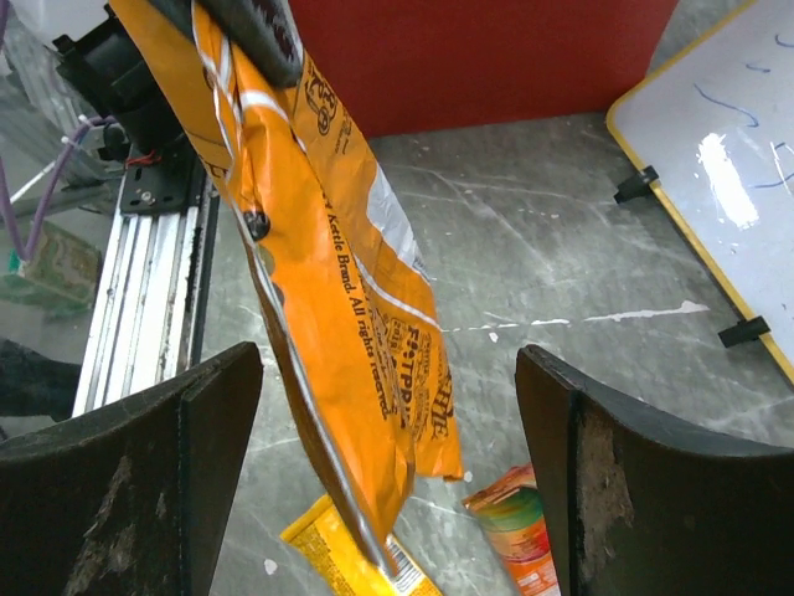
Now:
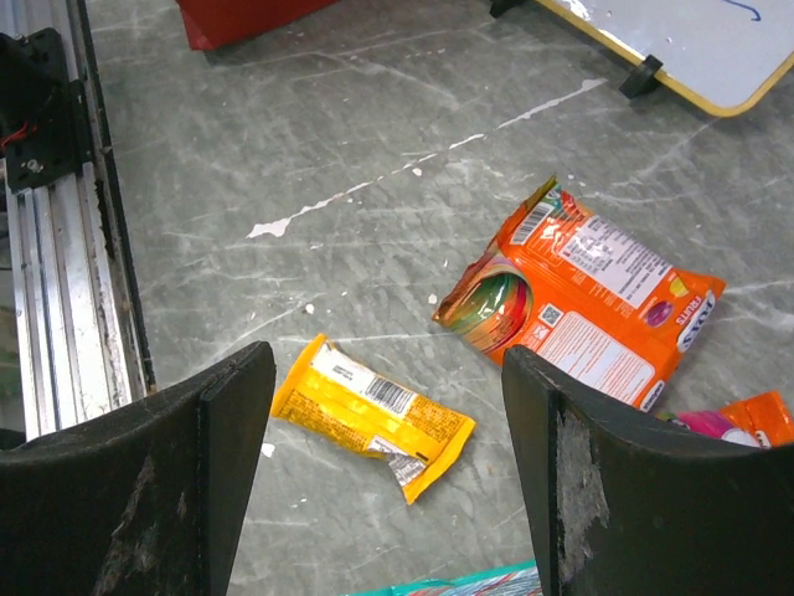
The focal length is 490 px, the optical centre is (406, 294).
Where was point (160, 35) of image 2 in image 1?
hidden
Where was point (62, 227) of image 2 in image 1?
[153, 261]
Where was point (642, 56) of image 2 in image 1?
[751, 312]
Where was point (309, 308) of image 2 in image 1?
hidden
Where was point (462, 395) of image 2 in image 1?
[466, 587]
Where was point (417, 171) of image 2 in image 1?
[493, 337]
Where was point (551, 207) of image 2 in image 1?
hidden
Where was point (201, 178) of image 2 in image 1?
hidden
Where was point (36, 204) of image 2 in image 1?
[138, 231]
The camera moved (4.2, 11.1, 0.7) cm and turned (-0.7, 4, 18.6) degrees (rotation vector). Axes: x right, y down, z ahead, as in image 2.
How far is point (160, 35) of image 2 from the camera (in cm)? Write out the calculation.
In image 1: hidden, so can't triangulate
Estimated depth ~ 51.2 cm
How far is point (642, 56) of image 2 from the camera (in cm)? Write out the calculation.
In image 1: (751, 312)
Lens distortion: small
With the camera's turn undone = (751, 312) rotated by (0.7, -4, -18.6) degrees = (690, 205)
Disparity in y = 205 - 56 = 149 px
Pixels from centre = 205 - 294 = -89 px
Depth = (focal length * move down - pixels from centre * move ahead) / disparity = (490 * 11.1 - (-89) * 0.7) / 149 = (5439 - (-62.3)) / 149 = 5501.3 / 149 = 36.9 cm
